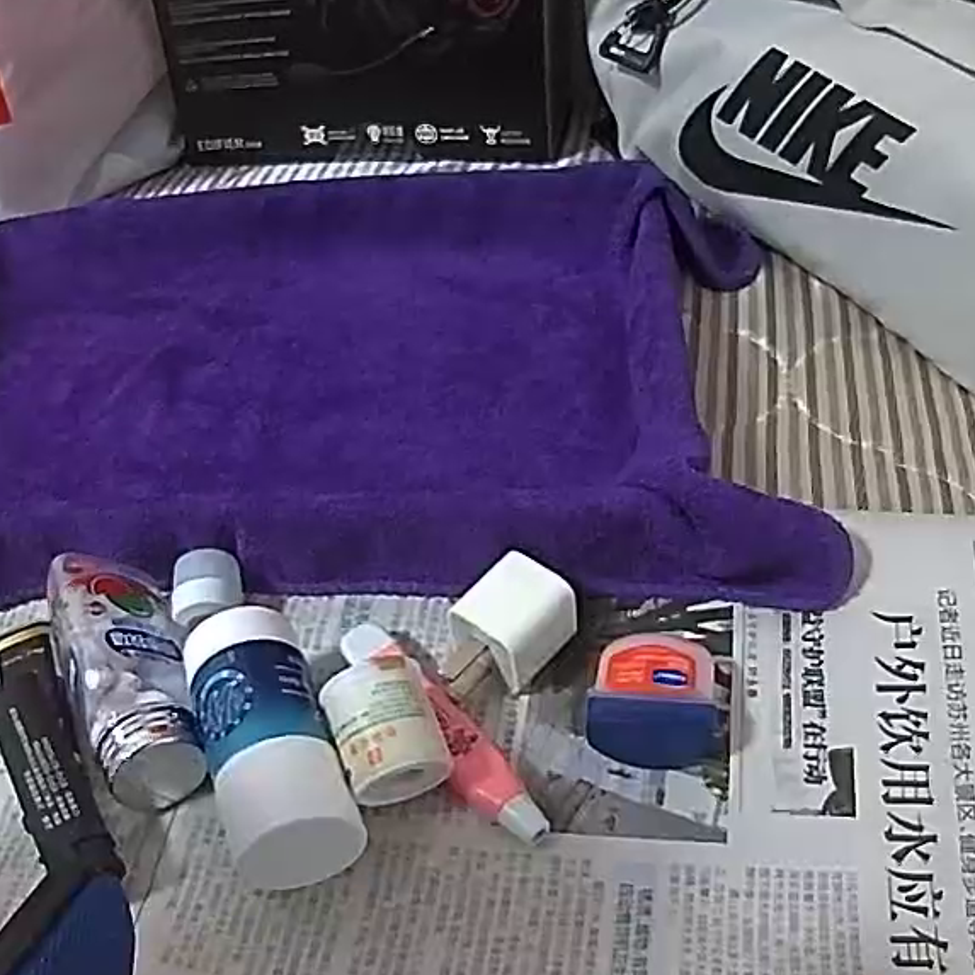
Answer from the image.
> If the photo were mistakenly rotated 180 degrees and then flipped top-to-bottom, which side of centre would the blue-and-white bottle located at (262, 737) be on, left or right?
right
> Which would a vertical shutter slit moving right-to-left across the frame expose first, the blue-and-white bottle located at (262, 737) or the jar?
the jar
> Would the horizontal pixel coordinate of the centre be smaller than that of the jar?
yes
> Suppose the right side of the image were blacked out. Would the part of the towel located at (286, 370) be hidden?
no
